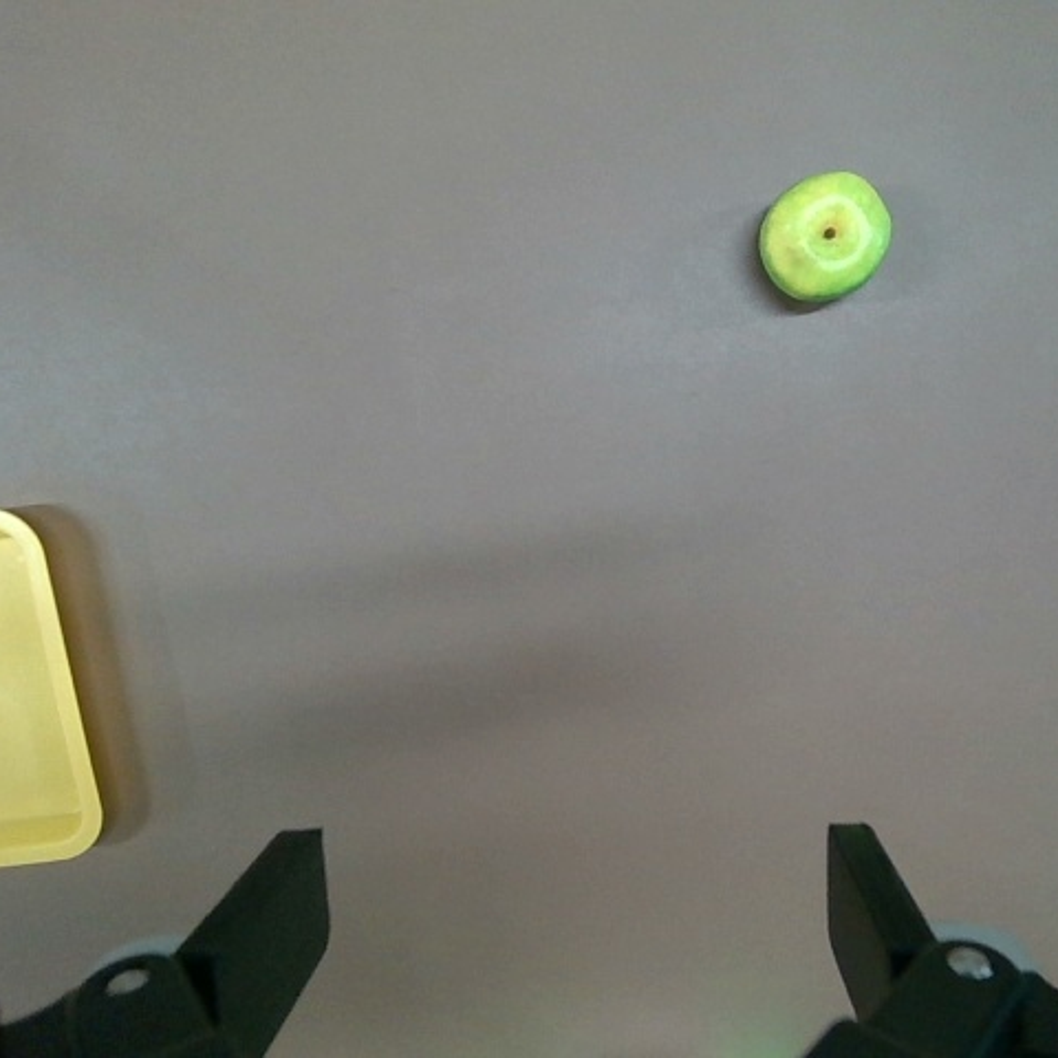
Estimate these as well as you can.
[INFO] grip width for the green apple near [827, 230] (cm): 8
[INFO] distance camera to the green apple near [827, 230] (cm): 53
